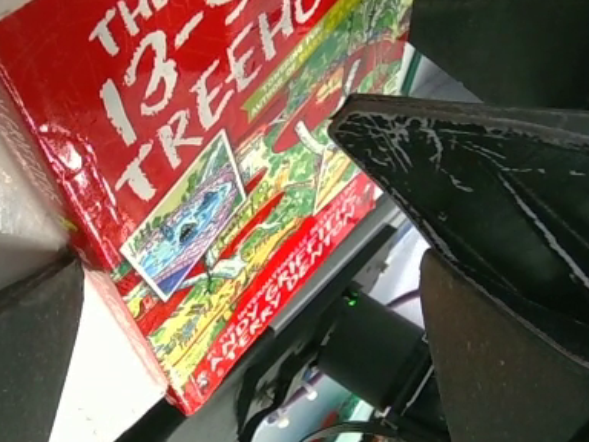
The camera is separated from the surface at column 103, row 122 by 10 centimetres.
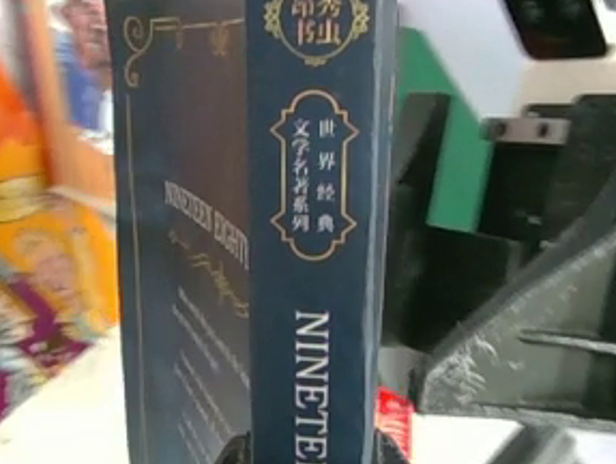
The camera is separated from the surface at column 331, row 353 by 10 centimetres.
